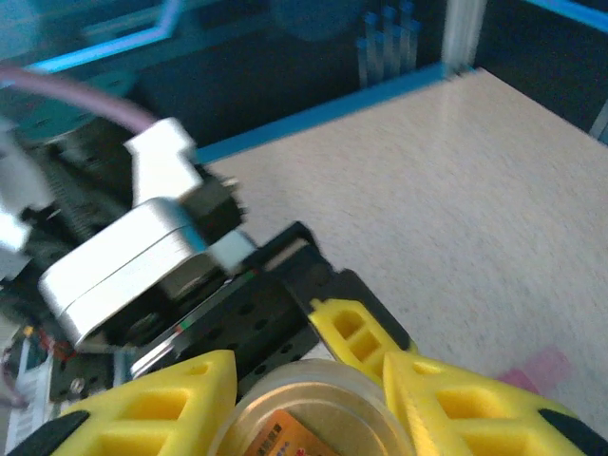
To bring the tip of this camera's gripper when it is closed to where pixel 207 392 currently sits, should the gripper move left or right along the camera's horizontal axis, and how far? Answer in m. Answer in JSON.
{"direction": "left", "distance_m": 0.020}

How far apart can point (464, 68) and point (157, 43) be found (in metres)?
0.603

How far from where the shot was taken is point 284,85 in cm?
69.6

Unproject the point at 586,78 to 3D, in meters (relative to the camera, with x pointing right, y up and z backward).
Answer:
(0.421, 0.230, -0.551)

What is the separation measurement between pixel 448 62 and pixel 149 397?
87.4cm

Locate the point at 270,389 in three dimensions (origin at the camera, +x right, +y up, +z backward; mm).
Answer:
(-7, -31, -72)

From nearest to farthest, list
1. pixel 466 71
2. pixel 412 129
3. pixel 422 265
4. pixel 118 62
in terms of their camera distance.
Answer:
pixel 422 265 < pixel 118 62 < pixel 412 129 < pixel 466 71

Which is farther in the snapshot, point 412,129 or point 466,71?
point 466,71

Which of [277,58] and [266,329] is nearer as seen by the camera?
[266,329]

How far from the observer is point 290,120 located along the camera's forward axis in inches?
29.00

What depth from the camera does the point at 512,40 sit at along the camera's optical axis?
650mm

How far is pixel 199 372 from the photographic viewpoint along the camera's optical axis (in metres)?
0.081

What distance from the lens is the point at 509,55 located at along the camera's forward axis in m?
0.668

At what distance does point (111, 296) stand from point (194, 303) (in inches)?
2.21

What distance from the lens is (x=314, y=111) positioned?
0.743m

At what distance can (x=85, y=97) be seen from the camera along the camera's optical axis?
0.131 metres

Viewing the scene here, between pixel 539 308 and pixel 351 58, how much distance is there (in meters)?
0.538

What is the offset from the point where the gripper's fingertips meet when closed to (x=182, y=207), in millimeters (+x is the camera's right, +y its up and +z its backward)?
(-39, 42, -21)

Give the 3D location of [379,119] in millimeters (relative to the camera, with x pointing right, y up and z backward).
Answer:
(136, 206, -681)

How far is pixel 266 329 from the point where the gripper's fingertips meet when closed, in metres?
0.078

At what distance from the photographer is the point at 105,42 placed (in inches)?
21.31

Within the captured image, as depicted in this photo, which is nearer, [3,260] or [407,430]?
[407,430]

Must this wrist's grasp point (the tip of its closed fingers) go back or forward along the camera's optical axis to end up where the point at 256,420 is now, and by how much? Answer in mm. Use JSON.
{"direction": "back", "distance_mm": 22}

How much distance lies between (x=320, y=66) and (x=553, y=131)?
41.2 cm

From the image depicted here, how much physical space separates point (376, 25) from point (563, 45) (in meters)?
0.303

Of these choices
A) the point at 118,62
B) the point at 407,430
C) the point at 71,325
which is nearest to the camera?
the point at 407,430

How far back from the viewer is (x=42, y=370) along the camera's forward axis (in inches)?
17.97
